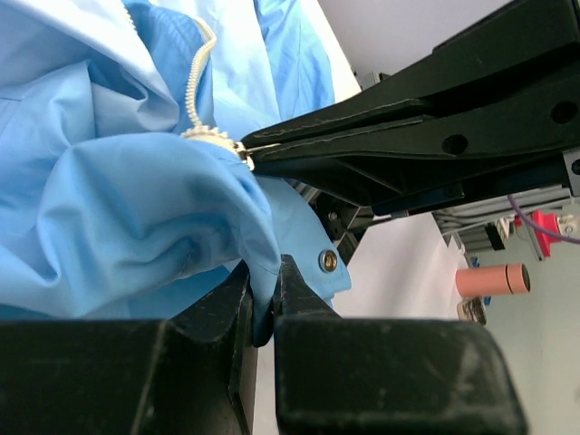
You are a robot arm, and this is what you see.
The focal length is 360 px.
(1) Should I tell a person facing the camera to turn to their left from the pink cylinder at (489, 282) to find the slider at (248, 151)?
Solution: no
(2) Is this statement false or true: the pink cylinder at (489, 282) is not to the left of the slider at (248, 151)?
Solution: true
